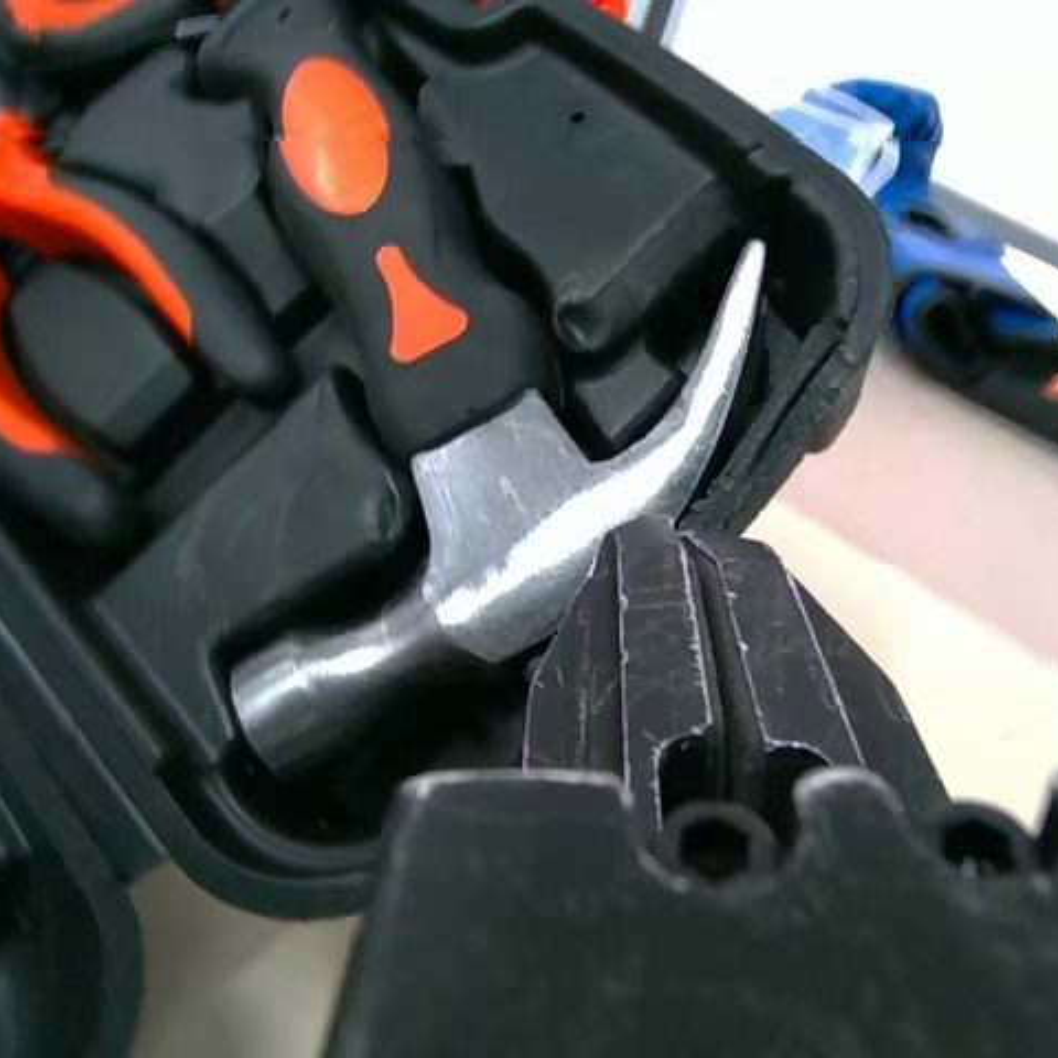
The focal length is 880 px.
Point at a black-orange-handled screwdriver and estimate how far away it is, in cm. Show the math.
Location: (455, 347)
Endpoints: (303, 251), (448, 176)
Apparent size = √((448 - 303)² + (251 - 176)²) = 163 px
True size ≈ 2.7 cm
Distance = focal length · true size / apparent size = 880 · 2.7 / 163 = 14.6 cm
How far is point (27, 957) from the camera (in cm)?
12.3
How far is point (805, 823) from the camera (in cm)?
6.4
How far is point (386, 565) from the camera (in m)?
0.13
